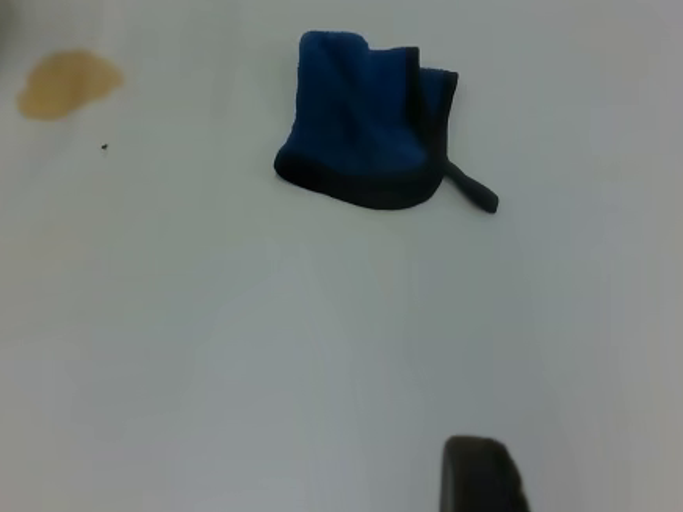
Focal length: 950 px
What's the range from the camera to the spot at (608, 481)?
19.2 inches
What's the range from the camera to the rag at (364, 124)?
22.9 inches
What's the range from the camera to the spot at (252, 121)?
23.6 inches
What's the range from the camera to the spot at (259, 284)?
21.3 inches
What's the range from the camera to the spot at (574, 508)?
18.9 inches
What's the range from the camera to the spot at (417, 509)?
18.8 inches
